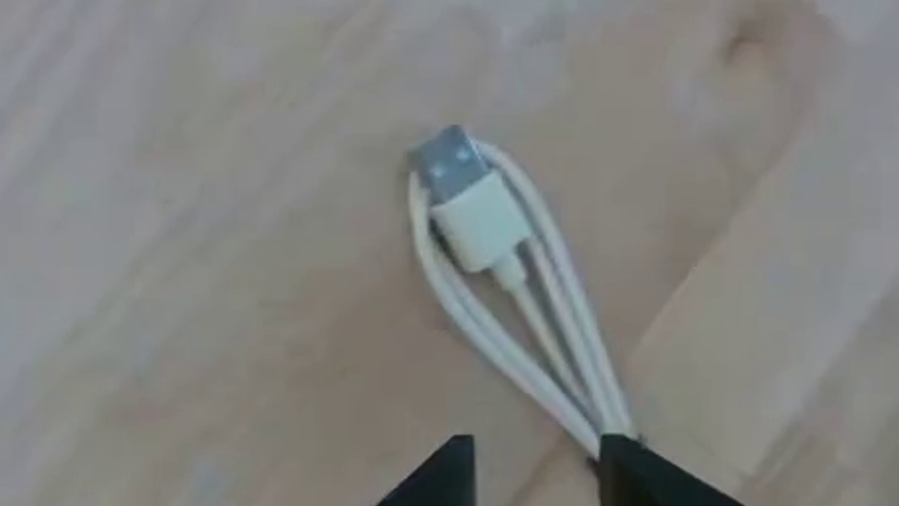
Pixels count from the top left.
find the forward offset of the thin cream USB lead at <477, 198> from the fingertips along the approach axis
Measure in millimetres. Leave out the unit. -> 38
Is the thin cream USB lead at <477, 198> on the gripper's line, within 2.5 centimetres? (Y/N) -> N
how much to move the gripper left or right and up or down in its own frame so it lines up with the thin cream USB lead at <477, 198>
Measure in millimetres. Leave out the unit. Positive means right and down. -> (-10, -39)
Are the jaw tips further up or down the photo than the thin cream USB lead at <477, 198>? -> down
